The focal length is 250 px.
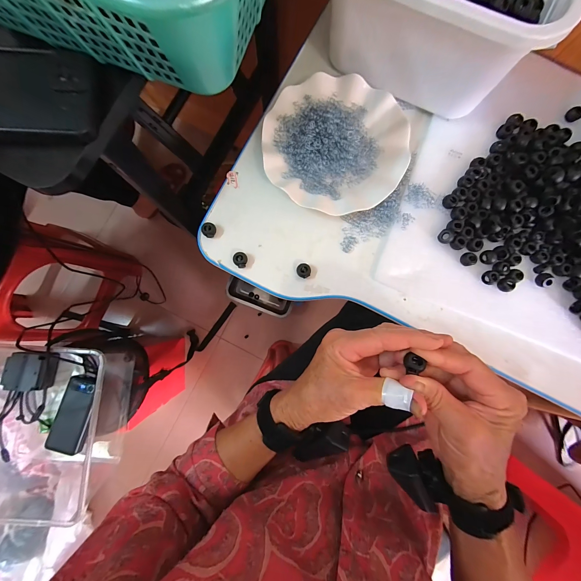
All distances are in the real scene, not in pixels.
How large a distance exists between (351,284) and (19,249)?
0.701 metres

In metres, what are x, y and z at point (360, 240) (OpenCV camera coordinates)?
(0.092, -0.066, 0.332)

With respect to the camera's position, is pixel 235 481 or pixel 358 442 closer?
pixel 235 481

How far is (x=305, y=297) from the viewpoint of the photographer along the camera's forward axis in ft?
1.058

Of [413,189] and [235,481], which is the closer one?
[235,481]

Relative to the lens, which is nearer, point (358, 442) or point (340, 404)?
point (340, 404)

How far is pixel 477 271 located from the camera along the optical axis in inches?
12.70

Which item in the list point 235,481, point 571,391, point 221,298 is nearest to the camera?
point 235,481

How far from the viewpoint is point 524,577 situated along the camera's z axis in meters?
0.227

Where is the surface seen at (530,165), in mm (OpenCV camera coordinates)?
(297, -154, 314)

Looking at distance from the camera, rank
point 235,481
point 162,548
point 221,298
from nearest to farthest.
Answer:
point 162,548 → point 235,481 → point 221,298

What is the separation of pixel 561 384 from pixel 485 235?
21.6cm

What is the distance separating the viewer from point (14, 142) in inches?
8.46

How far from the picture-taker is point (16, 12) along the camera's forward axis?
202 millimetres

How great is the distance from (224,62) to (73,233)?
95.1cm

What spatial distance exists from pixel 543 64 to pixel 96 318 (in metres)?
1.208

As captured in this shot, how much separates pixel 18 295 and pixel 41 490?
0.676 meters

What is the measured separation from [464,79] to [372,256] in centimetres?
22.3

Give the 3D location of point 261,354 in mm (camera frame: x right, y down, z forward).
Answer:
(-109, 240, 956)

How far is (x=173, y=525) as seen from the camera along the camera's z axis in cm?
23.7

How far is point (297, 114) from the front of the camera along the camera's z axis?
328 mm

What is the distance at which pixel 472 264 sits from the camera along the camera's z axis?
0.315 metres

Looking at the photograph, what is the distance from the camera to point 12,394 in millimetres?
547
